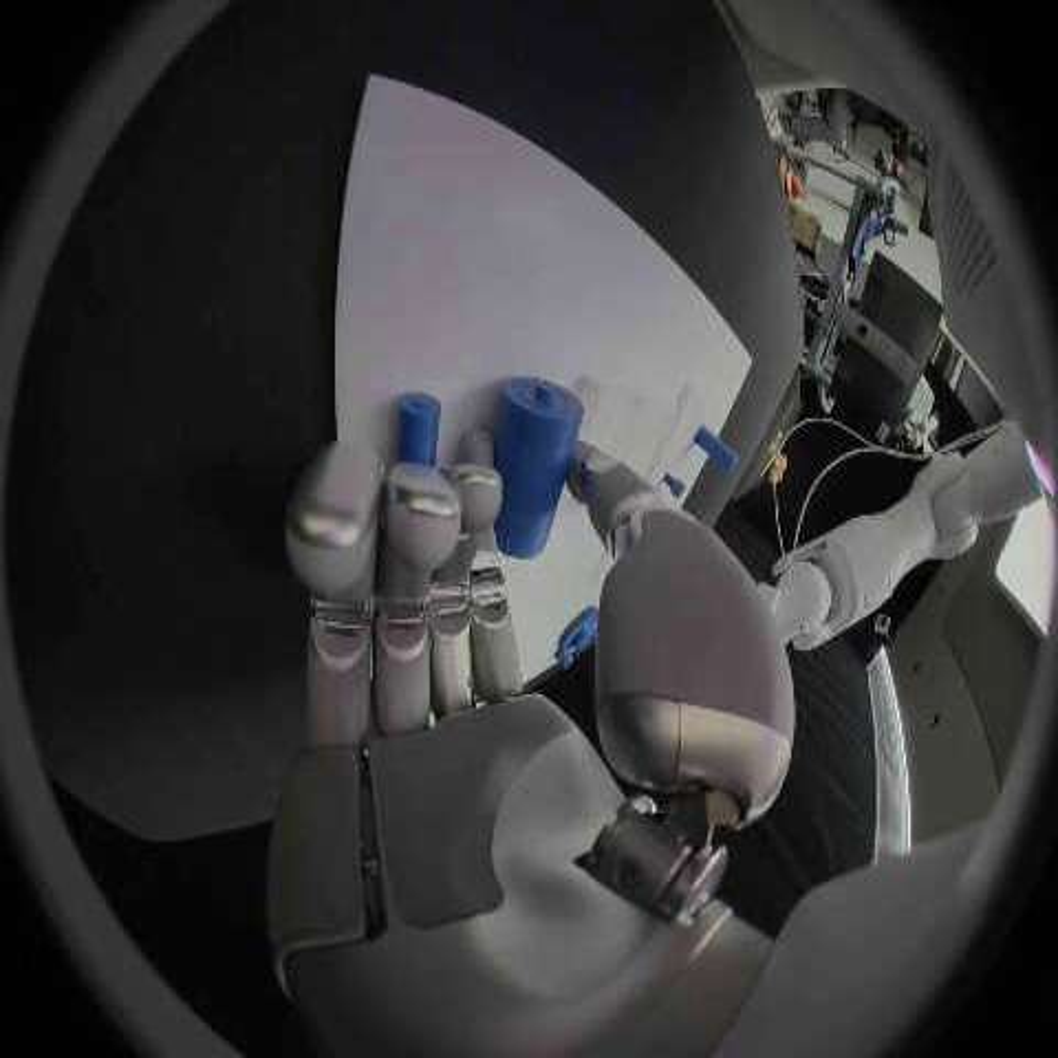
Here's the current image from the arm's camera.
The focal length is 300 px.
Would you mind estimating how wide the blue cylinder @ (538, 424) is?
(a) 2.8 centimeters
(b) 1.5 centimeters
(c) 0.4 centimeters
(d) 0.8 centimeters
(a) 2.8 centimeters
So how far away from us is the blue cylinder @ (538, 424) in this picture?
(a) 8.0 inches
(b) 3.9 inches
(b) 3.9 inches
